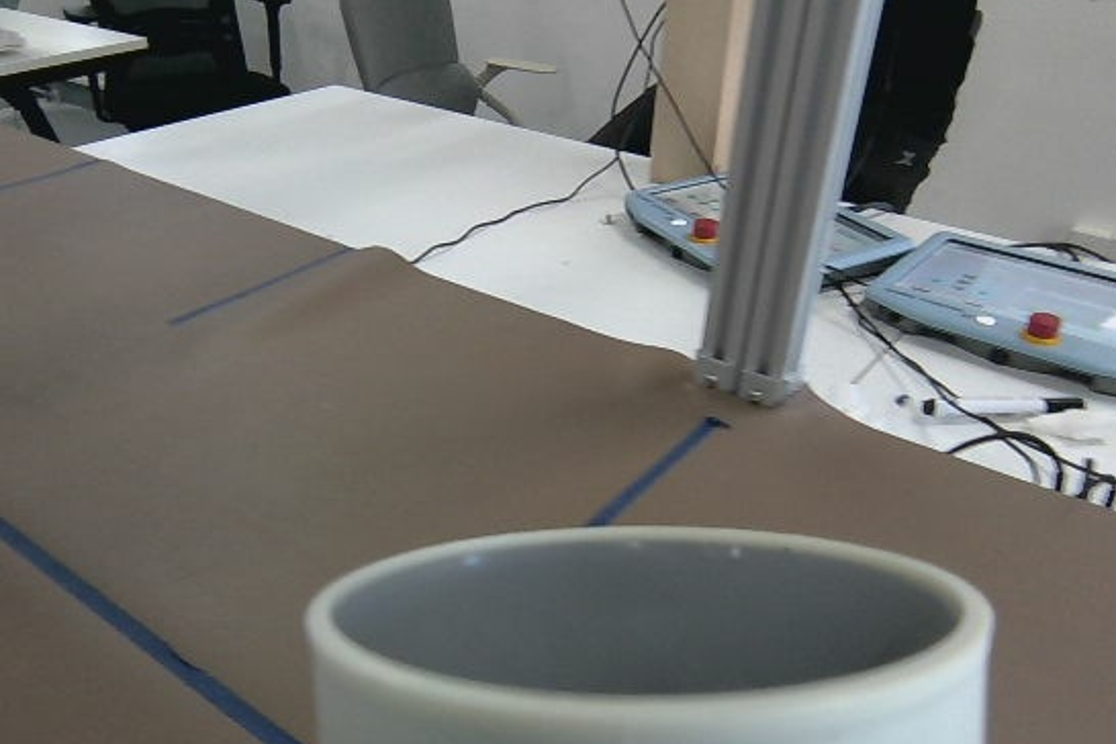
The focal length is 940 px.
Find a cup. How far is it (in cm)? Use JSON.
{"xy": [616, 732], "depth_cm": 9.6}
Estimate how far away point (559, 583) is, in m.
0.15
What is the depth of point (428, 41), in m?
2.27
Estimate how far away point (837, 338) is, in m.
0.93
